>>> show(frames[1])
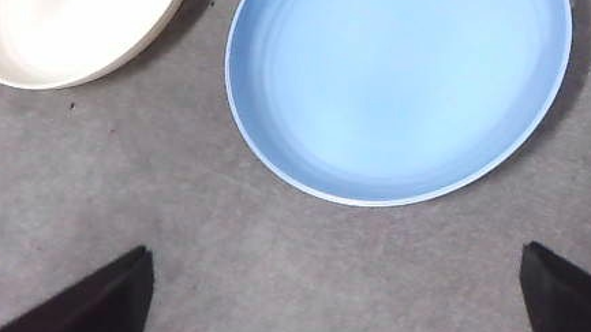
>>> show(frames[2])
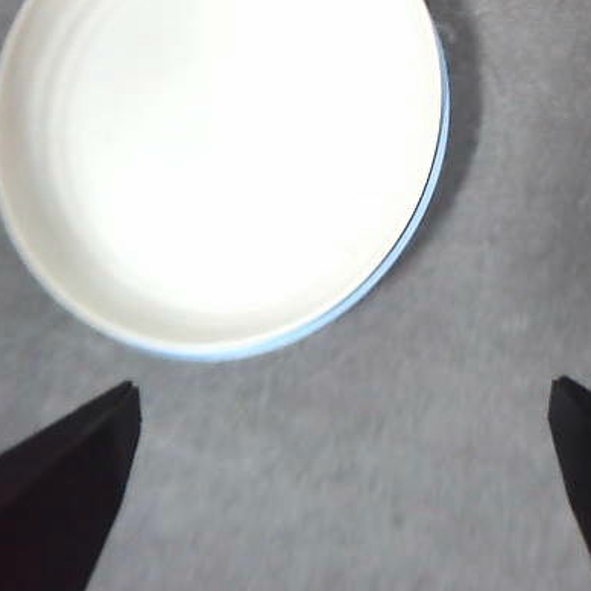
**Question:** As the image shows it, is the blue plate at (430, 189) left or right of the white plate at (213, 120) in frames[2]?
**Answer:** Right

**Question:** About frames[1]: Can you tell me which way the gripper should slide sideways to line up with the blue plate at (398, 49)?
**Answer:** Right

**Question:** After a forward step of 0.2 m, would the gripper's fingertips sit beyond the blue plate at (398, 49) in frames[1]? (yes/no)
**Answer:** No

